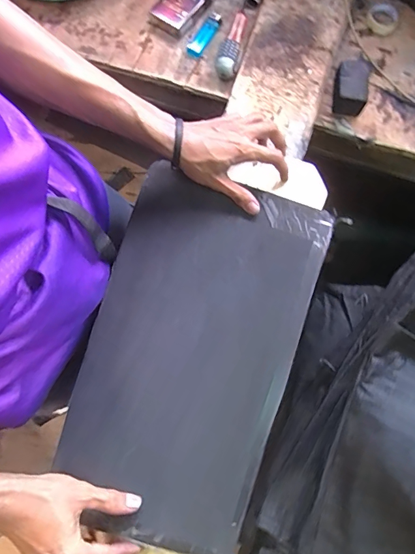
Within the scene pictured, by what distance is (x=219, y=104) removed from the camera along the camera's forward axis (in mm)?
617

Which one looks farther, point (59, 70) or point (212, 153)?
point (212, 153)

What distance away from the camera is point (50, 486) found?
1.353 feet

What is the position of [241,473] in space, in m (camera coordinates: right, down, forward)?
(0.041, 0.225, 0.472)

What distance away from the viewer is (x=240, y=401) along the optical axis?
49.3 cm

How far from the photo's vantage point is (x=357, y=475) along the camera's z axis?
0.50 m

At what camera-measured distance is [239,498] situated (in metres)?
0.46

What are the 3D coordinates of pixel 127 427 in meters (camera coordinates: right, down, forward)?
(-0.091, 0.177, 0.494)

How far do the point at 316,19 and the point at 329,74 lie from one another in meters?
0.09

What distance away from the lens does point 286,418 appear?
0.72 metres

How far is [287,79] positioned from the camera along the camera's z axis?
1.942ft

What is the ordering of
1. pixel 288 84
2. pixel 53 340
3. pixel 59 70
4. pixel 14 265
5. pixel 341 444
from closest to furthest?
1. pixel 14 265
2. pixel 59 70
3. pixel 53 340
4. pixel 341 444
5. pixel 288 84

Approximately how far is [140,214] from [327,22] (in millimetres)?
409

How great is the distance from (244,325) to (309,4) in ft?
1.64

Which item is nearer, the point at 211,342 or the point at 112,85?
the point at 112,85

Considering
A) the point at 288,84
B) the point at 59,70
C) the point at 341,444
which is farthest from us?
the point at 288,84

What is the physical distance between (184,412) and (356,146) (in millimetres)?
452

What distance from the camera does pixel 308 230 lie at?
52.2 centimetres

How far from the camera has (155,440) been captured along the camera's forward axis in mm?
490

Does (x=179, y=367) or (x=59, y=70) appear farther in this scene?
(x=179, y=367)

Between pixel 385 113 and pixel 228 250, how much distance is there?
32.4 centimetres

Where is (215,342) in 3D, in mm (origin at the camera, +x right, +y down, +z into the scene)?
(12, 82, 510)

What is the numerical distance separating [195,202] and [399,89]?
0.36m
